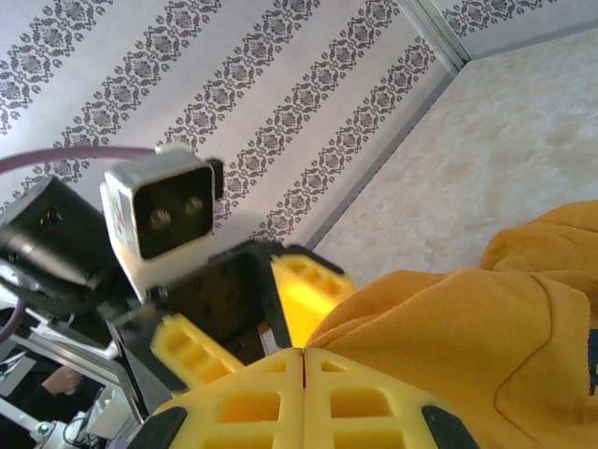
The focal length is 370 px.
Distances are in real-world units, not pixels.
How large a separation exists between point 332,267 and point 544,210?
12.81 inches

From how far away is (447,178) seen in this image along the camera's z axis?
0.574 m

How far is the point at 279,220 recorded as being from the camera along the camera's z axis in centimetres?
82.7

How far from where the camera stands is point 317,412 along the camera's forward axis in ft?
0.198

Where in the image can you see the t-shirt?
(448,327)

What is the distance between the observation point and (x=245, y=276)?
20.9 centimetres

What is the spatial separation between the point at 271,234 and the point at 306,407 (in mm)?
770

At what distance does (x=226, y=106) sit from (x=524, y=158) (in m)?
0.535

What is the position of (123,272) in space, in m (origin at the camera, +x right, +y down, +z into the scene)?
(-0.111, 0.028, 0.232)

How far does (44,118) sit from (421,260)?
0.689 meters

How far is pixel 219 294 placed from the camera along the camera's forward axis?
19.6 centimetres

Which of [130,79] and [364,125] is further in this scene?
[364,125]

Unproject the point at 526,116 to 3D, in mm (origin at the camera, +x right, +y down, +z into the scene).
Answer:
(325, -160, 520)

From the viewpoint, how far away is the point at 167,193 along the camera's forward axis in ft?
0.537

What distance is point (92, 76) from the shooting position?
65.9 cm

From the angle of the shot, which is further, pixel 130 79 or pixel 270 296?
pixel 130 79

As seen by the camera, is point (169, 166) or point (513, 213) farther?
point (513, 213)

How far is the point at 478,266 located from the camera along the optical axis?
394 millimetres
